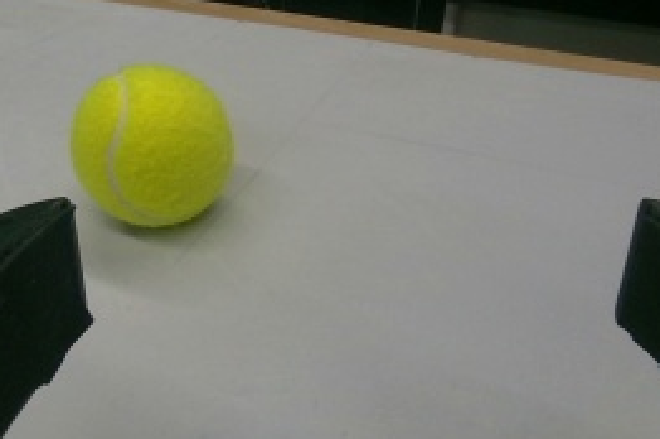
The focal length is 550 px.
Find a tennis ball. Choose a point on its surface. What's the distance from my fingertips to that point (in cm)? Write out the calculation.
Where the fingertips would meet: pixel (347, 233), depth ~ 11.2 cm
Tennis ball: pixel (149, 127), depth ~ 20.0 cm
Ahead = object depth - fingertip depth = 20.0 - 11.2 = 8.8 cm
Right of the fingertips ~ -6.5 cm
Down from the fingertips ~ -3.3 cm
Straight-line distance = sqrt(ahead**2 + right**2 + down**2) = sqrt(8.8**2 + (-6.5)**2 + (-3.3)**2) = 11.4 cm
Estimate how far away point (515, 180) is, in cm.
27.6
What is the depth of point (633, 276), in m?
0.09
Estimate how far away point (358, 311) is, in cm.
20.3
